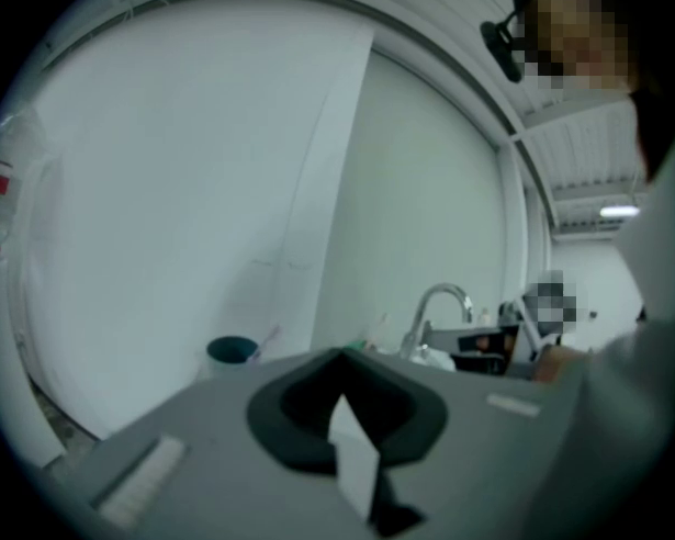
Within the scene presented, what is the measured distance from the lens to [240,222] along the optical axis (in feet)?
0.996

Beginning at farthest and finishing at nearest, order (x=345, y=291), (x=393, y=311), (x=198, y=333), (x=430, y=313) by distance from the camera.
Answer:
1. (x=430, y=313)
2. (x=393, y=311)
3. (x=345, y=291)
4. (x=198, y=333)

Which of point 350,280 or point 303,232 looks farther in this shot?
point 350,280

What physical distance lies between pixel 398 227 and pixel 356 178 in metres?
0.243

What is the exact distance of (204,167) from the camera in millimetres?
268

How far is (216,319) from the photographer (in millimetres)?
293

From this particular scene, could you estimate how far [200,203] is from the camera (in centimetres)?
27.3

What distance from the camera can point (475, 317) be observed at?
2.765 feet

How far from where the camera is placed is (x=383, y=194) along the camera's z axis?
1.882ft

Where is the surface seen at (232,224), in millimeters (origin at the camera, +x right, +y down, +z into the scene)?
(-215, -92, 298)

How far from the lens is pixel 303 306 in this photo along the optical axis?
0.350m

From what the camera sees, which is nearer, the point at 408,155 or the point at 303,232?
the point at 303,232

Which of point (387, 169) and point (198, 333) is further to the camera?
point (387, 169)

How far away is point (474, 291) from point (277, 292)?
3.501 feet

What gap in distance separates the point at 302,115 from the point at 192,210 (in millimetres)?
349

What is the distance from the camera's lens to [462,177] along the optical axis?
76.7cm

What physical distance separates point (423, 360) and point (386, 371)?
19.34 inches

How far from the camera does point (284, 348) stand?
33.9 cm

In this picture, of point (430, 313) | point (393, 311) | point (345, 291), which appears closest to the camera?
point (345, 291)

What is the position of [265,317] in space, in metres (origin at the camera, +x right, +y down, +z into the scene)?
(-0.152, 0.101, 0.326)

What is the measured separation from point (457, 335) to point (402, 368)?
14.6 centimetres

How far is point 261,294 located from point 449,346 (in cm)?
33.4

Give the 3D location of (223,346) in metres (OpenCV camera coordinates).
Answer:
(-0.176, 0.119, 0.214)
